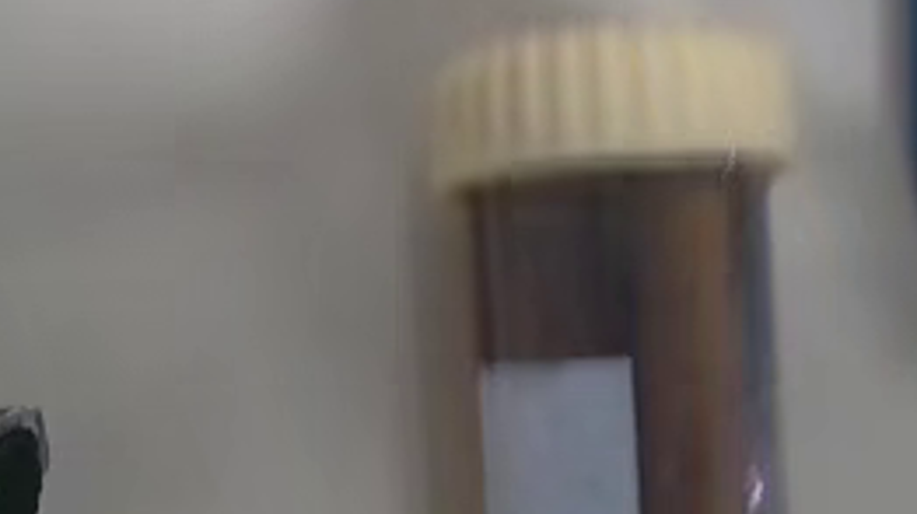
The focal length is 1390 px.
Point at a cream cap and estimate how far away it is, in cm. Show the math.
Position in the image: (614, 106)
Edges: (435, 115), (787, 91)
Span in pixels = √((787 - 435)² + (115 - 91)²) = 353 px
Real span ≈ 3.5 cm
Depth = focal length × real span / span in pixels = 1390 × 3.5 / 353 = 13.8 cm
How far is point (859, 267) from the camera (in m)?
0.162
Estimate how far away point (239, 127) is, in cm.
14.7
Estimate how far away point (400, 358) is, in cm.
15.0
